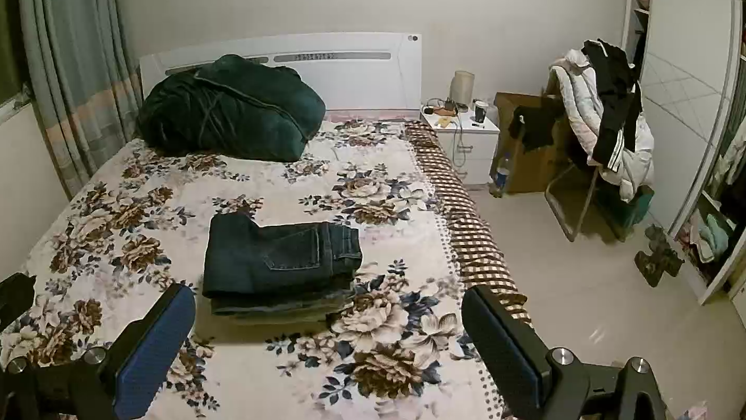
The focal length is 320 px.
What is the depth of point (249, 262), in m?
0.640
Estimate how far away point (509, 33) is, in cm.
167.3
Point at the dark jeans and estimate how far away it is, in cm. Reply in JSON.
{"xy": [293, 264], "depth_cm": 62.1}
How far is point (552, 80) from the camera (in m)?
1.574
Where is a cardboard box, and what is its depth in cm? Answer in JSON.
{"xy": [534, 167], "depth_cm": 175.8}
